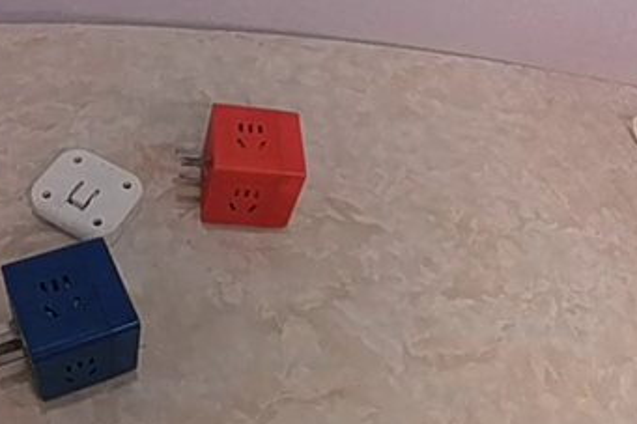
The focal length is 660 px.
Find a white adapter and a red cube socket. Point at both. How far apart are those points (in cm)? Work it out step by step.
White adapter: at (83, 195), depth ≈ 40.8 cm
Red cube socket: at (253, 172), depth ≈ 40.2 cm
Difference across the image ≈ 11.1 cm
Depth difference = 40.8 - 40.2 = 0.6 cm
Straight-line distance = √(difference across the image² + depth difference²) = √(11.1² + 0.6²) = 11.1 cm
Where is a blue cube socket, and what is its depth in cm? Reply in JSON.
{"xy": [70, 301], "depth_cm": 31.6}
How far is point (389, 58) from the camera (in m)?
0.605
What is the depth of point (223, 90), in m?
0.520
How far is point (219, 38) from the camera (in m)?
0.559
